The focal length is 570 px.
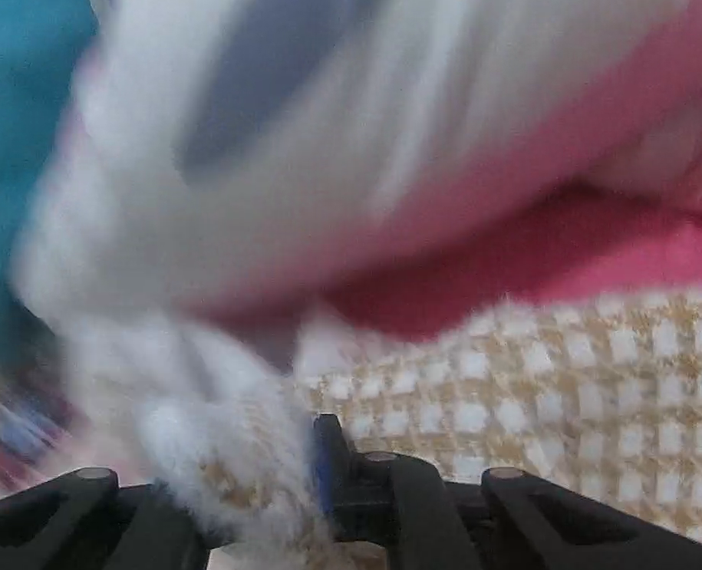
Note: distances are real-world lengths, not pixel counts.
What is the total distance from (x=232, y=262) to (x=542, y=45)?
13.3 cm

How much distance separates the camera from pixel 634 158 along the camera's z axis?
217 millimetres

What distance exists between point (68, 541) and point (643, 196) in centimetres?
25.7

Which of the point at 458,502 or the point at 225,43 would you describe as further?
the point at 225,43

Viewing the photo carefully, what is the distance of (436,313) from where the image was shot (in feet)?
0.847

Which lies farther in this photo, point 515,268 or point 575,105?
point 515,268

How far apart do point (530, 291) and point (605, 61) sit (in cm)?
10.8

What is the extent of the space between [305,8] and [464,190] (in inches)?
3.31

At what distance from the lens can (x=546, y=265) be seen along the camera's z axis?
0.818 ft

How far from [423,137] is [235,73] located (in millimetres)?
62

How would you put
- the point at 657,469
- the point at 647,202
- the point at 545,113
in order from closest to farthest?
the point at 657,469 < the point at 545,113 < the point at 647,202

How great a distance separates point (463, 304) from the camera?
0.838ft

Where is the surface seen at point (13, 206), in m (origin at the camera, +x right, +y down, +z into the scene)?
(-0.188, -0.047, 0.283)

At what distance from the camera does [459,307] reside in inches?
10.03

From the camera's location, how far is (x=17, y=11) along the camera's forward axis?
0.240 meters

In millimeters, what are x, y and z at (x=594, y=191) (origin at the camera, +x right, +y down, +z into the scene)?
(119, -47, 262)

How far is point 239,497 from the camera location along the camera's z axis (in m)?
0.084

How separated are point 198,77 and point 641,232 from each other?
194 millimetres

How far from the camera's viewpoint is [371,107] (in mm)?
173

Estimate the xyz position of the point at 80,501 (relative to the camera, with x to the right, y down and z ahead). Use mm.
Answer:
(-39, 31, 73)

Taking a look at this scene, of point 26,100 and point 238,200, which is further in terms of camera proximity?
point 26,100

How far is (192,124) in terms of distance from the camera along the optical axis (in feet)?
0.560

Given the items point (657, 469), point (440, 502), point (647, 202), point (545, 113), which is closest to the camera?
point (440, 502)
